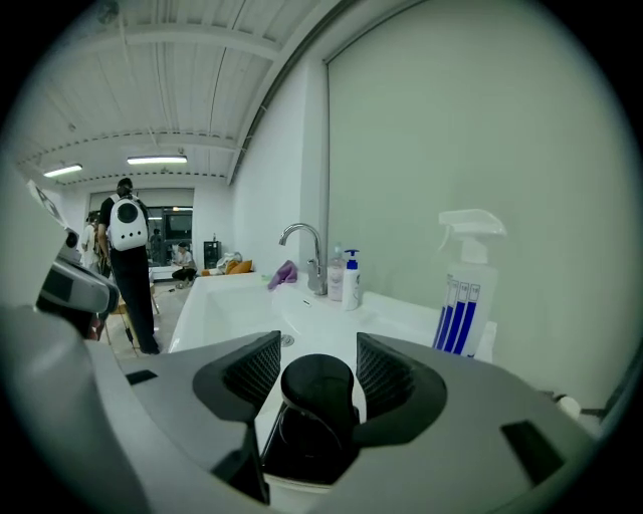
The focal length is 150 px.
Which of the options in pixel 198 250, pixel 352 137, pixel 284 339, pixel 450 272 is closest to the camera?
pixel 450 272

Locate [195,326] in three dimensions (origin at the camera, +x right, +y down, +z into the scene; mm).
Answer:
(-298, 162, 292)

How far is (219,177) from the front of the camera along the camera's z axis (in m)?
3.424

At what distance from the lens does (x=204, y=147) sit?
6.183 ft

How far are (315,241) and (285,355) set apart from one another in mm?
390

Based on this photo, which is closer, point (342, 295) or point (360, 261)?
point (342, 295)

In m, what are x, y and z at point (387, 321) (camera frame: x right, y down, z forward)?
(0.183, 0.163, 0.363)

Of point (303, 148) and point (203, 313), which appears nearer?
point (203, 313)

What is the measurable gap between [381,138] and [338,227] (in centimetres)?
48.2

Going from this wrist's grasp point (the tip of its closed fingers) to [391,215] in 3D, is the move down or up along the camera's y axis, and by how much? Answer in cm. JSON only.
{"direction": "up", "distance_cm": 23.1}

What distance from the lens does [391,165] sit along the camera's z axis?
1.714 ft

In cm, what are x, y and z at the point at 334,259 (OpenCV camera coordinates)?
(5.2, -0.2, 48.9)

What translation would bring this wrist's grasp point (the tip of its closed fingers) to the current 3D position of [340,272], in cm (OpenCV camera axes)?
(7.5, -1.4, 35.8)

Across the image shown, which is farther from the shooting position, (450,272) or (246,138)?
(246,138)

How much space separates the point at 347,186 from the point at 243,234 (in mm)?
1804

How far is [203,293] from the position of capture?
0.513m

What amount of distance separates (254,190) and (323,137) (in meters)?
1.059

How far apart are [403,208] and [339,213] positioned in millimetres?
351

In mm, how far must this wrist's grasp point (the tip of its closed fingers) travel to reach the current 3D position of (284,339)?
458

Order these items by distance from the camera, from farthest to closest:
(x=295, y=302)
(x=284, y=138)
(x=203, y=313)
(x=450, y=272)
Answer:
(x=284, y=138)
(x=295, y=302)
(x=203, y=313)
(x=450, y=272)

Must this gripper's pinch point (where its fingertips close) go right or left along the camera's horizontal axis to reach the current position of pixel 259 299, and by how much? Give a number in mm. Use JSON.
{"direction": "left", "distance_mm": 273}

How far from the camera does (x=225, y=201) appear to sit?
3590mm

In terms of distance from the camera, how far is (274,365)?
95 millimetres

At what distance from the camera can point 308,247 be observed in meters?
0.819

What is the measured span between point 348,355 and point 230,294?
550 mm

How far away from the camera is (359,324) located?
0.356m

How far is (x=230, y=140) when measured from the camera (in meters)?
2.061
